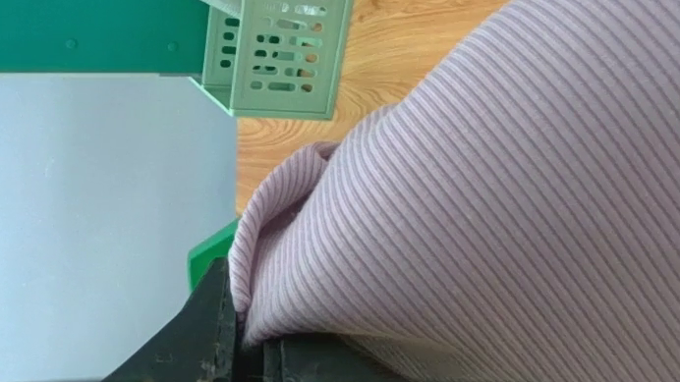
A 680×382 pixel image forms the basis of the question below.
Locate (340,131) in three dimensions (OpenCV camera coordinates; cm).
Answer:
(-0.1, -4.9, 52.2)

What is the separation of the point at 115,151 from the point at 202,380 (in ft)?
2.351

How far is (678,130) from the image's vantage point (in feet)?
0.321

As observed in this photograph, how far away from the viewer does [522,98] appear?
9.7 cm

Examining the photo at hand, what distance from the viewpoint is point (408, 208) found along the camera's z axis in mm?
97

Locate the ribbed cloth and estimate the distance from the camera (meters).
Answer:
(642, 146), 0.098 meters

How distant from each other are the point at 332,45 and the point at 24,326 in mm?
508

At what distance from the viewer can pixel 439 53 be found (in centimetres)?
41.3

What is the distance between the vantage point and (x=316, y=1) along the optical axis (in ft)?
1.625

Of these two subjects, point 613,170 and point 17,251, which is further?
point 17,251

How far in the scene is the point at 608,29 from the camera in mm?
97

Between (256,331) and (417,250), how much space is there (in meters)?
0.028

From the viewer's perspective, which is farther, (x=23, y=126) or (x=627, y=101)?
(x=23, y=126)

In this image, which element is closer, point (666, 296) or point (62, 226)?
point (666, 296)

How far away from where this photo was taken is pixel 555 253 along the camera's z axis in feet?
0.335

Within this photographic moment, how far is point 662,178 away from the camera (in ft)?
0.328

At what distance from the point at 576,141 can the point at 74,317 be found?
75.8 cm

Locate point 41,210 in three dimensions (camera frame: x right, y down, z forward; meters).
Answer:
(-0.353, 0.023, 0.711)
